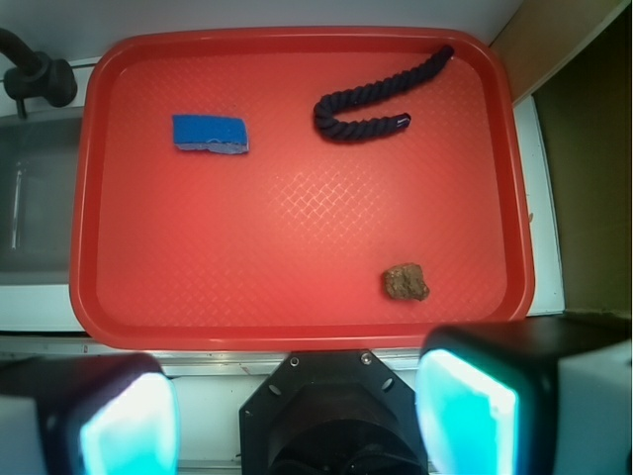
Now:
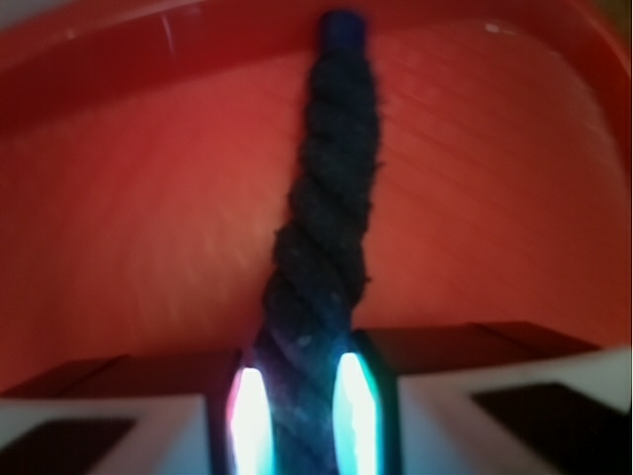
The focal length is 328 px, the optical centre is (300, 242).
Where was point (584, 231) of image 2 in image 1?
[463, 116]
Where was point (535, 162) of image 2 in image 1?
[452, 94]
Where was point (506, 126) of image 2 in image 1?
[446, 82]
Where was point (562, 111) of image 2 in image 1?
[467, 83]
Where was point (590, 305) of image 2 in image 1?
[459, 136]
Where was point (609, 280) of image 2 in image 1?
[469, 132]
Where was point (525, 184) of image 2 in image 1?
[447, 98]
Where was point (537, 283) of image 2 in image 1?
[442, 123]
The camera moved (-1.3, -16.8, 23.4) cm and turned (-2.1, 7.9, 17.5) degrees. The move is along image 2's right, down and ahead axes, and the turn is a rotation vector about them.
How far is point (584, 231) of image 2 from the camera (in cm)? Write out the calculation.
Match in image 1: (463, 116)
Lens distortion: too large to triangulate
Estimated depth ≈ 8.9 cm
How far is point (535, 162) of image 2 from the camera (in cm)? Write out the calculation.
Match in image 1: (452, 94)
Lens distortion: too large to triangulate
Estimated depth ≈ 8.9 cm
